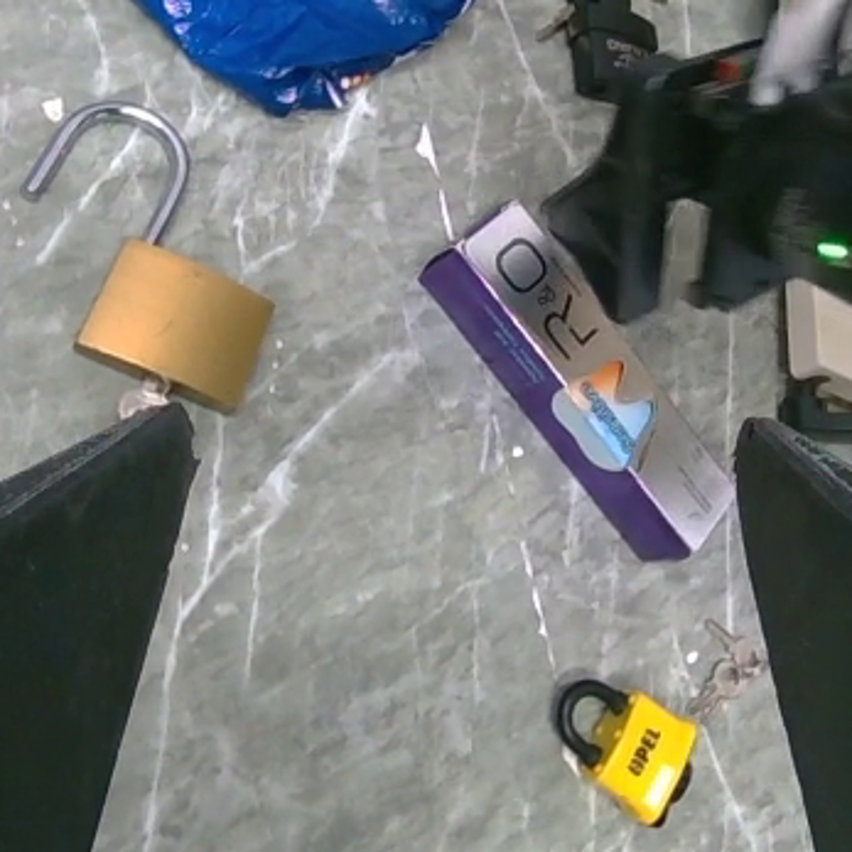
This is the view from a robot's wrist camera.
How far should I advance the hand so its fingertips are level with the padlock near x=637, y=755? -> For the fingertips to be even with the padlock near x=637, y=755, the arm must advance 4.2 centimetres.
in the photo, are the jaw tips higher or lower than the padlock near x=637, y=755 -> The jaw tips are higher in the photo.
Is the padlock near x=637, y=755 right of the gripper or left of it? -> The side of the gripper that the padlock near x=637, y=755 is on is the right.
